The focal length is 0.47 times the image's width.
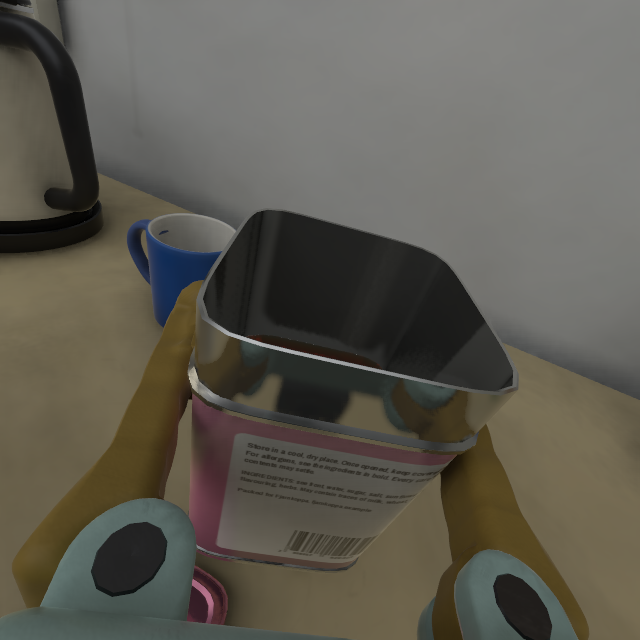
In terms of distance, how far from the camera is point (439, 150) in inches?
15.80

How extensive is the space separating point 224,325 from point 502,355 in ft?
0.261

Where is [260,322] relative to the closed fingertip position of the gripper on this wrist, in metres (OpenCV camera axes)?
(-0.027, -0.007, 0.008)

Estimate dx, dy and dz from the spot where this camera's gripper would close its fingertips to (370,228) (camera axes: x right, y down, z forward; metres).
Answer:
(0.076, -0.147, 0.345)

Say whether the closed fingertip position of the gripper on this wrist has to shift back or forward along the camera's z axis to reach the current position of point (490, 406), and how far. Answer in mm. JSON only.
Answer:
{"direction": "back", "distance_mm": 70}

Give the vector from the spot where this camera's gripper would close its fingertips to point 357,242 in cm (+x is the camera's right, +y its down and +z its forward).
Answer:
(1.4, -3.8, -1.5)

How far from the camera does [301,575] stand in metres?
0.188

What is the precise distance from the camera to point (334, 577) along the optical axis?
0.191 meters

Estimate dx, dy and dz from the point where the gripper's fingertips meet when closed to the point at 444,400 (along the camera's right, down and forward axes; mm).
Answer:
(24, 8, -72)

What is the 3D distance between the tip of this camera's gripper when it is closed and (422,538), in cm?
18.3

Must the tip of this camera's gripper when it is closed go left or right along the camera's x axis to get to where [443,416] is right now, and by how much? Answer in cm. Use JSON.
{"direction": "right", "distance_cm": 2.5}

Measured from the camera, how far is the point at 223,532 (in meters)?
0.108

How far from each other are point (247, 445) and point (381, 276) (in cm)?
8.3

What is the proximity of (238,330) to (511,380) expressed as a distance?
0.101m

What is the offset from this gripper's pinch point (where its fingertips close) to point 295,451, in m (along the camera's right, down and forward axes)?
(-0.006, 0.023, -0.059)

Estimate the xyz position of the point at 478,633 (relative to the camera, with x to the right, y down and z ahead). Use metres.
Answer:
(0.025, 0.049, 0.050)

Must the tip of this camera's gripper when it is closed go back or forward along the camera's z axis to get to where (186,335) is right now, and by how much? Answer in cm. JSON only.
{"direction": "back", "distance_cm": 3.8}

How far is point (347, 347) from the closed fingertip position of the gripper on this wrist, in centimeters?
2.1

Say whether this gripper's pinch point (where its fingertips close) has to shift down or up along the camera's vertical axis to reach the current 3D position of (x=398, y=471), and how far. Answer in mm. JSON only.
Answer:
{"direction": "down", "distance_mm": 30}

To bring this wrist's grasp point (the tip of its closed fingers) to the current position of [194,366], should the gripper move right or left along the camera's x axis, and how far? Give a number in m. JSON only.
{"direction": "left", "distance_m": 0.030}
